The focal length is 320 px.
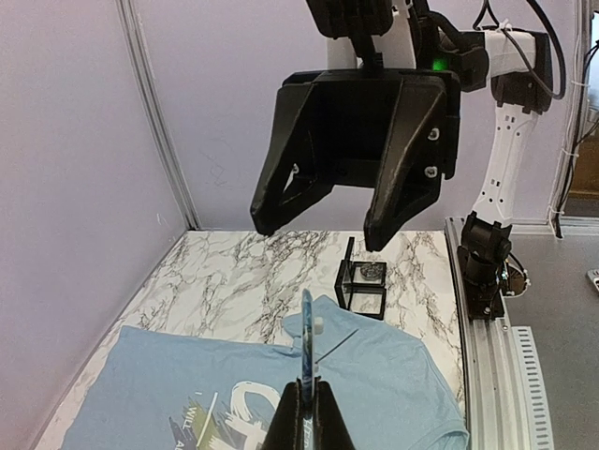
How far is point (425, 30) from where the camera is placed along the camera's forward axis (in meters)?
0.198

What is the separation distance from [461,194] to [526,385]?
469 millimetres

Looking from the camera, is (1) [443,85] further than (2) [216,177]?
No

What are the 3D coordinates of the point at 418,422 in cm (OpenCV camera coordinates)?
(15.3, 25.7, 35.5)

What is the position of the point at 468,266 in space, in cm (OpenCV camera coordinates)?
(30.1, 6.5, 52.9)

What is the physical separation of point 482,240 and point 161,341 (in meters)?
0.617

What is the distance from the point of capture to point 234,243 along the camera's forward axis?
2.622 feet

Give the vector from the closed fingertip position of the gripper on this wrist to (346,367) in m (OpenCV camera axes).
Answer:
(0.063, 0.156, 0.363)

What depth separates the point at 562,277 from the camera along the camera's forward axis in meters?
0.500

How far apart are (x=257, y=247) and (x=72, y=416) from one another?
0.567 m

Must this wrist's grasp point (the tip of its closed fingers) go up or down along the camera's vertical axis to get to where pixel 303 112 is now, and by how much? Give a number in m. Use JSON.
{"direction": "up", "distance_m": 0.111}

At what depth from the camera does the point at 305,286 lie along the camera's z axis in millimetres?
626

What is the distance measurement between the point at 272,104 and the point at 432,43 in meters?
0.529

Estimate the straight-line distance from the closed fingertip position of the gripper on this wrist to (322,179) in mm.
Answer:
119

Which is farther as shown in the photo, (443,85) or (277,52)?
(277,52)

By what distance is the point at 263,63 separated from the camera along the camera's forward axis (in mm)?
630

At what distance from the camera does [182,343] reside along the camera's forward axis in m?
0.544

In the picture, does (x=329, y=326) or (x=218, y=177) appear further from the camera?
(x=218, y=177)

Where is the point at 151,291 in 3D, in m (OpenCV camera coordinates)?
(-0.370, 0.143, 0.689)

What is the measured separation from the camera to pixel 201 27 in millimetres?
604

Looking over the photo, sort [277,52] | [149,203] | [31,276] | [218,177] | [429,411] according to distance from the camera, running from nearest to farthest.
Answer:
1. [429,411]
2. [31,276]
3. [277,52]
4. [149,203]
5. [218,177]

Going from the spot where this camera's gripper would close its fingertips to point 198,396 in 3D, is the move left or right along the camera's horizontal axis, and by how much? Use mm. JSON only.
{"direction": "left", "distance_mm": 173}

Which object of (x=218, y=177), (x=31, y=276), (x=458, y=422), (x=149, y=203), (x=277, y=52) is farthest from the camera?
(x=218, y=177)

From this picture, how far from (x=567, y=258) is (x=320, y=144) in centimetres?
68.9

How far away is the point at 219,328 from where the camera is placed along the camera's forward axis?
56.7 centimetres

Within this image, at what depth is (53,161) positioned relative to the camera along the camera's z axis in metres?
0.484

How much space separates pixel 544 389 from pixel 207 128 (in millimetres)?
895
